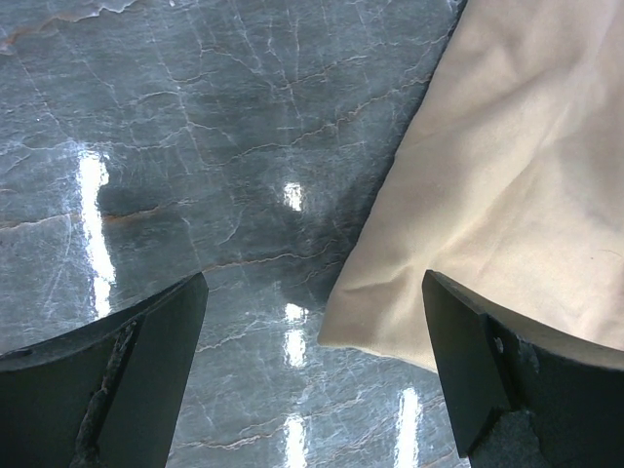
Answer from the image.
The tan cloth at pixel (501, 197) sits 0.097 m from the gripper's fingertips.
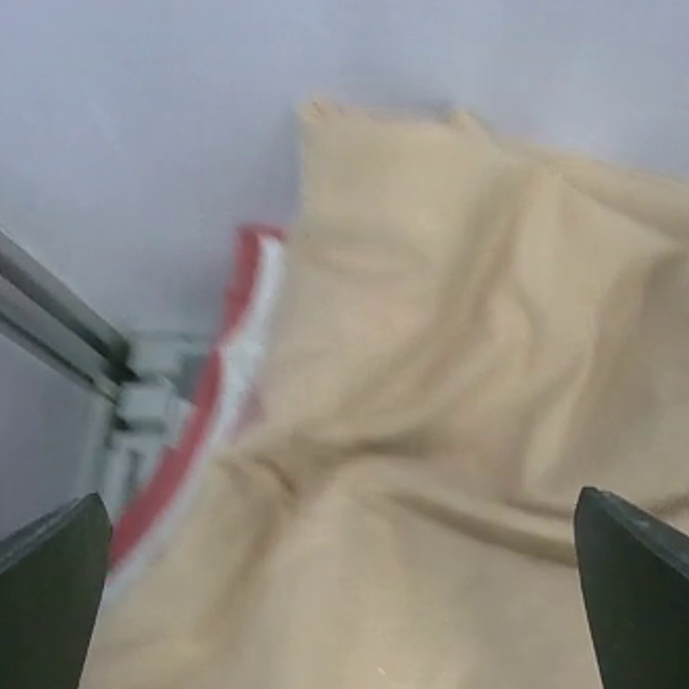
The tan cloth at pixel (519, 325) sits 0.151 m from the gripper's fingertips.
